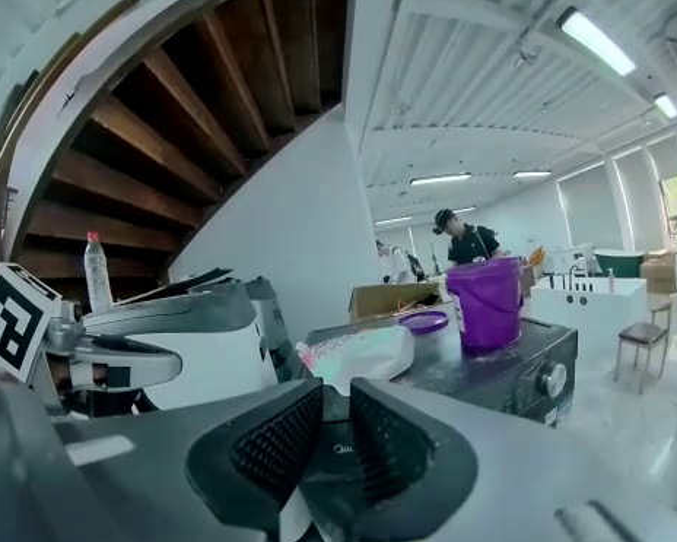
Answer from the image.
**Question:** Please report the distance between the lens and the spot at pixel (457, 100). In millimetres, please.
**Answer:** 1842 millimetres.

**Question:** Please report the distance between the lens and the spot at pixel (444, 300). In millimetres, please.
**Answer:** 1226 millimetres.

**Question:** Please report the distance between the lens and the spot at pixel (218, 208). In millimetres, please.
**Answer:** 1574 millimetres.

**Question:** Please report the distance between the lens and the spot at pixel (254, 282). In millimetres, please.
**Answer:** 1252 millimetres.

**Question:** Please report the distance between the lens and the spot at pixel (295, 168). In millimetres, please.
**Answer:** 1656 millimetres.

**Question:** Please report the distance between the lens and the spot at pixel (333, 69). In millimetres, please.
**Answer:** 1318 millimetres.

